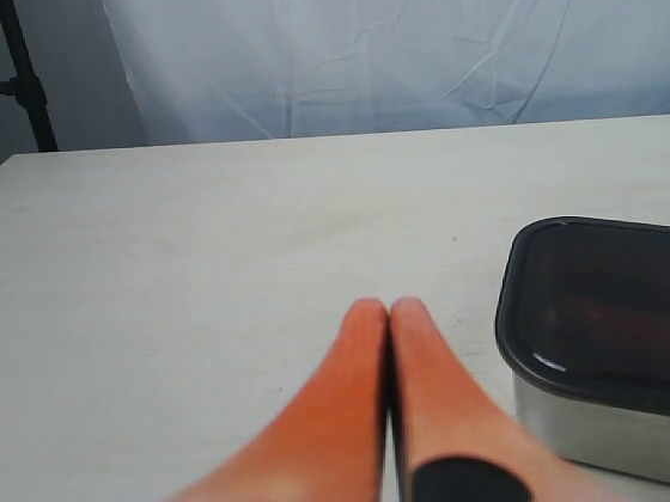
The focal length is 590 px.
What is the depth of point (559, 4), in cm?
67.5
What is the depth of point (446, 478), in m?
0.062
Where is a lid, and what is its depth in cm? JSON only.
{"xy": [622, 257], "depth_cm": 33.5}
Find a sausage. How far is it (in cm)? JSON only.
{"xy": [634, 329], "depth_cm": 28.6}
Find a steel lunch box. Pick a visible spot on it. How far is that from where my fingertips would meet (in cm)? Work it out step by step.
Where the fingertips would meet: pixel (389, 345), depth ≈ 12.0 cm
Steel lunch box: pixel (622, 436), depth ≈ 28.9 cm
Ahead = object depth - fingertip depth = 28.9 - 12.0 = 16.9 cm
Right of the fingertips ≈ 11.6 cm
Down from the fingertips ≈ 8.9 cm
Total distance = √(ahead² + right² + down²) = √(16.9² + 11.6² + 8.9²) = 22.3 cm
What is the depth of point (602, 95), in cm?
73.0
